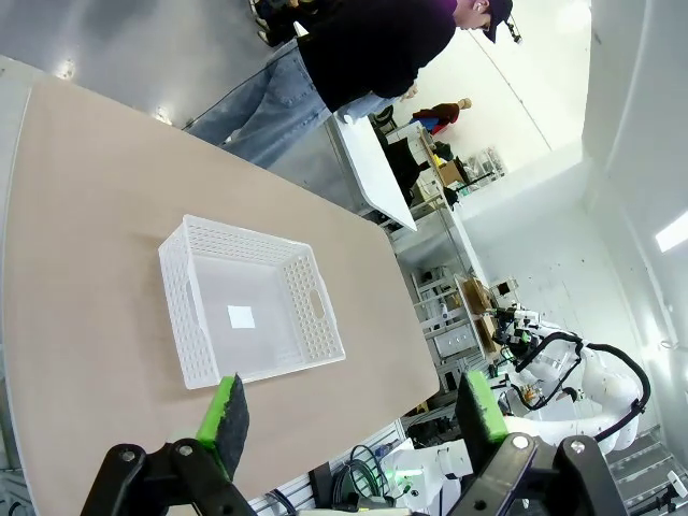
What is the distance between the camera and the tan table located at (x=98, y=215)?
Approximately 41.3 centimeters.
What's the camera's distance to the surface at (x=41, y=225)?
It's about 33.7 centimeters away.
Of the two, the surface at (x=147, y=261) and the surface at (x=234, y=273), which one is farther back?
The surface at (x=234, y=273) is the more distant one.
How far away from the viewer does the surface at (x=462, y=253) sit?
Depth: 402.9 centimeters.
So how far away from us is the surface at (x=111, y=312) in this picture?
The depth is 38.5 centimeters.
